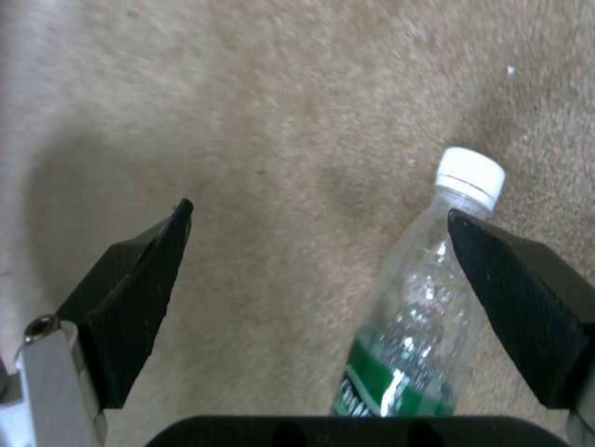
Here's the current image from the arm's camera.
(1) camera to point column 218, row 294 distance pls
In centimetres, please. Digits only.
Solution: 20.6
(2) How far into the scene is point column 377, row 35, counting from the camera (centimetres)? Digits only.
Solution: 17.0
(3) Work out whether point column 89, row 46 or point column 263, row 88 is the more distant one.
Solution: point column 89, row 46
